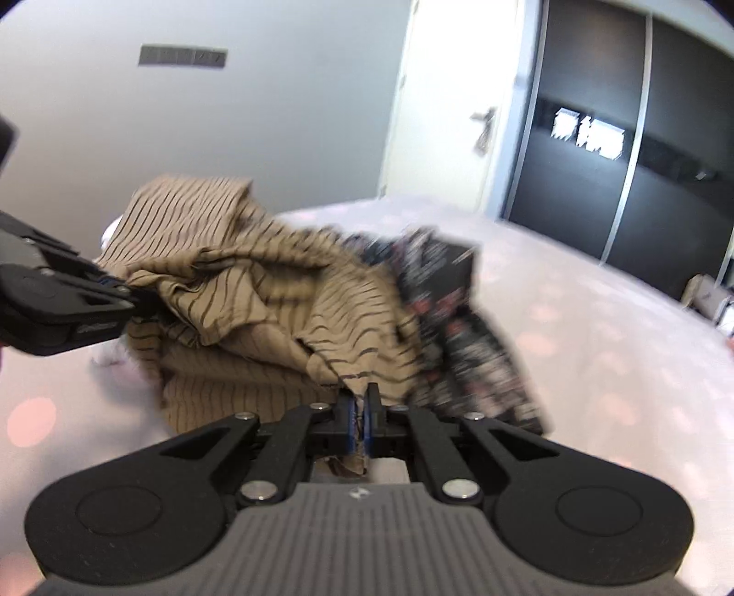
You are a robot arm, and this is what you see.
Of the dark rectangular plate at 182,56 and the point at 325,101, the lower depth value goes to the dark rectangular plate at 182,56.
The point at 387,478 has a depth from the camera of 25cm.
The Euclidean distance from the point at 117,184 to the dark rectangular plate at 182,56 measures 60cm.
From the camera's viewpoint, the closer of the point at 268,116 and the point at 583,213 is the point at 268,116.
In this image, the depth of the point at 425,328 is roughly 31cm.
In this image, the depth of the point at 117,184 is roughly 108cm.
